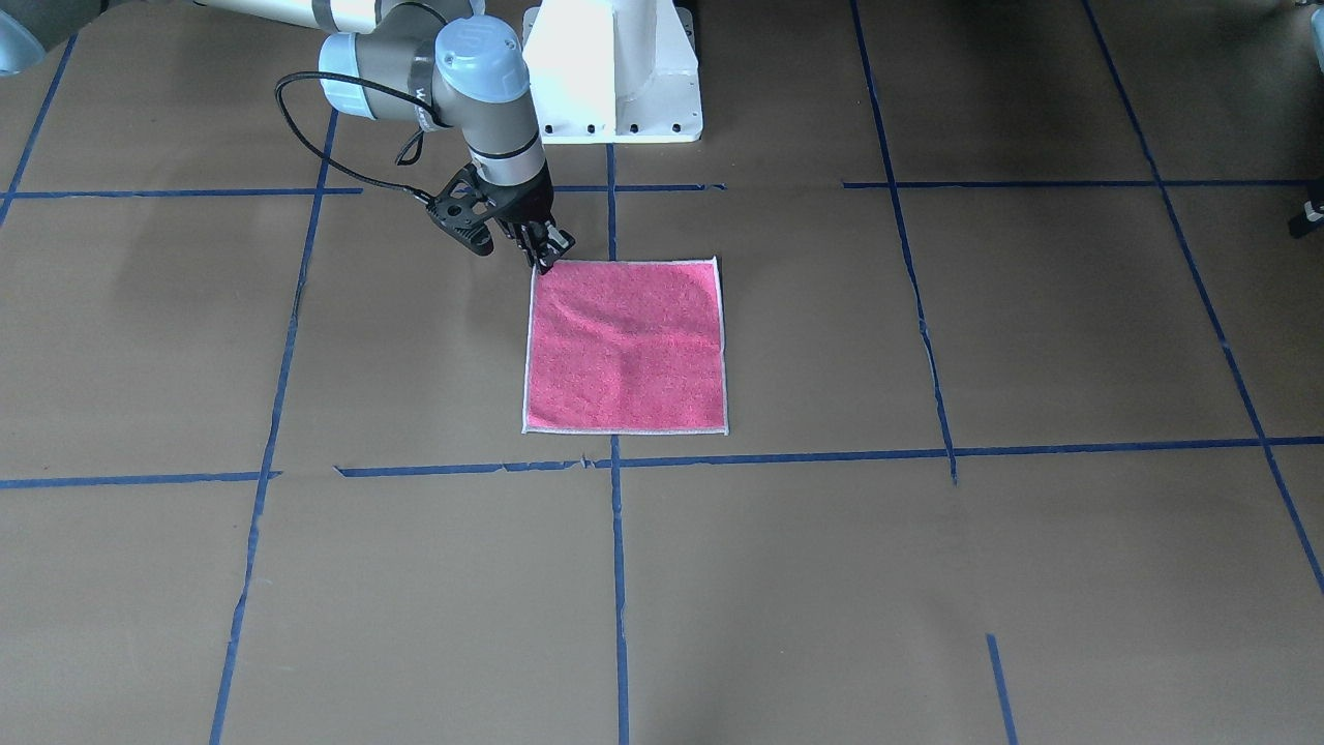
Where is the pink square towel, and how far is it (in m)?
(614, 347), 0.890 m
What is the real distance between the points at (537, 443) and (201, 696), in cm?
41.8
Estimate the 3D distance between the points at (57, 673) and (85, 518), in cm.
15.8
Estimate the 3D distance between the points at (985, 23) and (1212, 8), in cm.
40.9
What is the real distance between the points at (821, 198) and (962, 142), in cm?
24.7
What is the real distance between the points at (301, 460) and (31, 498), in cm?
28.6
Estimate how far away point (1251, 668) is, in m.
0.776
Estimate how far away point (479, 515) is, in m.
0.806
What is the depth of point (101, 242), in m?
0.925
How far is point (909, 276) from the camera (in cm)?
96.3
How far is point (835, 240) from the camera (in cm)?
97.7
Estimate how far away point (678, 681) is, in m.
0.745
